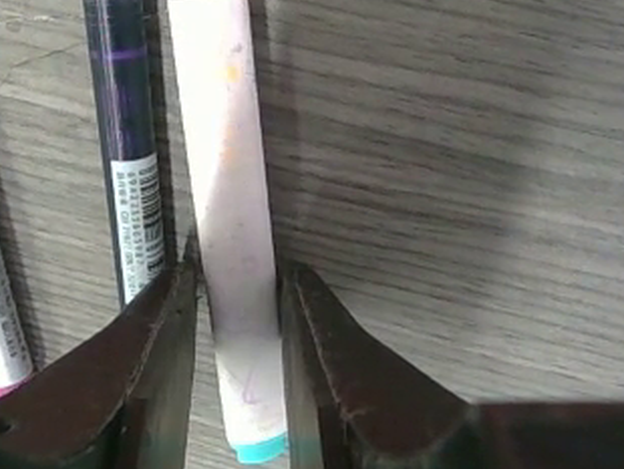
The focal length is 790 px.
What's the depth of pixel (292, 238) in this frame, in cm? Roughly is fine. It's about 15 centimetres away.
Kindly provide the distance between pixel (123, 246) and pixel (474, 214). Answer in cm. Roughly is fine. About 6 centimetres, straight-line.
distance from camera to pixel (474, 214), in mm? 140 millimetres.
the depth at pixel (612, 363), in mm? Its depth is about 150 millimetres.
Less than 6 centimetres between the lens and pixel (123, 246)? No.
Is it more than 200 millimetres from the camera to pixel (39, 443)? No.
